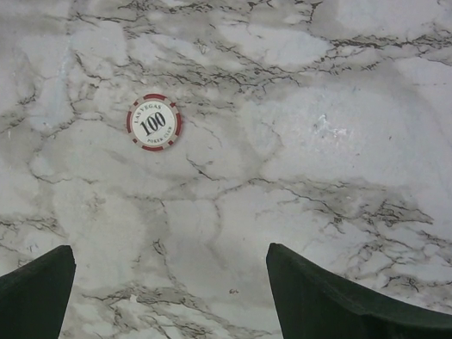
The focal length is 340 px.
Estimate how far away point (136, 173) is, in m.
0.262
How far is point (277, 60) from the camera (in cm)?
23.5
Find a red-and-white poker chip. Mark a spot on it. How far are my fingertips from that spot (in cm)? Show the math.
Where the fingertips would meet: at (170, 253), depth ~ 14.9 cm
Red-and-white poker chip: at (153, 120), depth ~ 24.6 cm
Ahead = object depth - fingertip depth = 24.6 - 14.9 = 9.7 cm
Right of the fingertips ~ -1.6 cm
Down from the fingertips ~ -8.4 cm
Total distance = sqrt(ahead**2 + right**2 + down**2) = sqrt(9.7**2 + (-1.6)**2 + (-8.4)**2) = 12.9 cm
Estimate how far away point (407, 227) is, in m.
0.248
